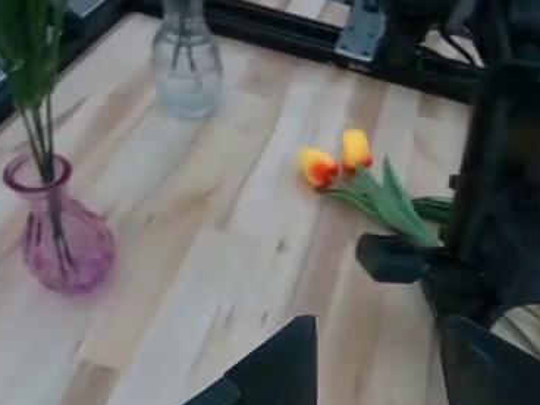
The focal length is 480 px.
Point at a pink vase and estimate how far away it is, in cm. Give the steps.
Position in the image: (69, 247)
Endpoints: (22, 240), (85, 208)
Apparent span = sqrt((85 - 22)^2 + (240 - 208)^2) = 71 px
Real span ≈ 4.6 cm
Depth = focal length * real span / apparent span = 480 * 4.6 / 71 = 31.1 cm
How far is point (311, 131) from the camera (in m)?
0.54
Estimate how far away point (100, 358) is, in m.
0.34
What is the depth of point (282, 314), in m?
0.39
